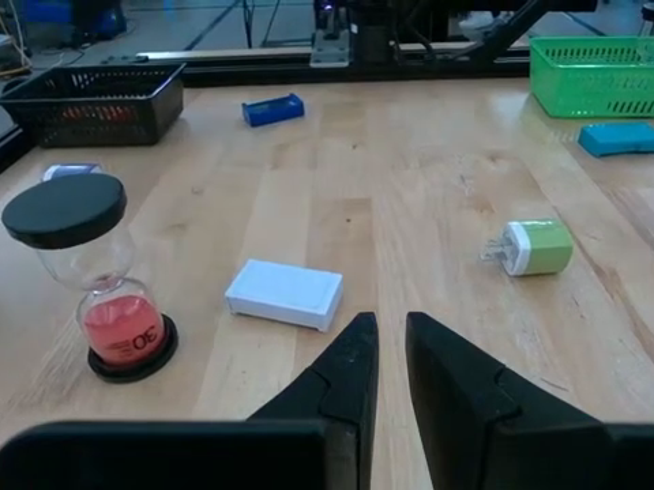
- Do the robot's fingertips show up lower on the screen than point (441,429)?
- No.
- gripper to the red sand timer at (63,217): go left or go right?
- It's left for the red sand timer at (63,217).
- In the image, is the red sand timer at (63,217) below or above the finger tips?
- In the image, the red sand timer at (63,217) is above the finger tips.
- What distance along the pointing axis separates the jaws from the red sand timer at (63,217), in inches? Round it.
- Approx. 3 in.
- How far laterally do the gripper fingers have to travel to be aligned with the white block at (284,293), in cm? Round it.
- Estimate: 5 cm left.
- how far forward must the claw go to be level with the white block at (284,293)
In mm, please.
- Looks like 130 mm.
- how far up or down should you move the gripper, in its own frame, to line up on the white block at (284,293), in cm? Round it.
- Shift 5 cm down.
